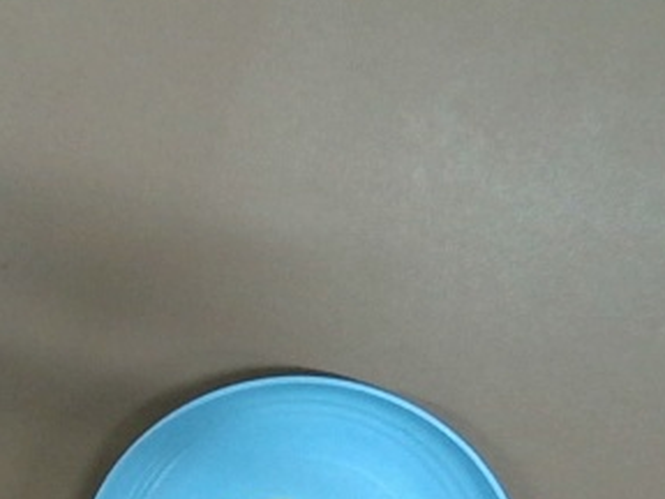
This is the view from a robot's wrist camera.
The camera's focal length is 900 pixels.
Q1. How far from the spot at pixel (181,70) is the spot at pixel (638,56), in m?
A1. Around 0.188 m.

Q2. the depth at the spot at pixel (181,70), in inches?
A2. Around 15.1 in.

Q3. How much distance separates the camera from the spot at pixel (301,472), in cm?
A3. Around 38.4 cm.

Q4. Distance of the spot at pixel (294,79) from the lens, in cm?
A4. Around 38.6 cm.

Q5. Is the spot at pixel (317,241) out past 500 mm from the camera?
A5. No.

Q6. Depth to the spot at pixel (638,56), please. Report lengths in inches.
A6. Around 15.3 in.

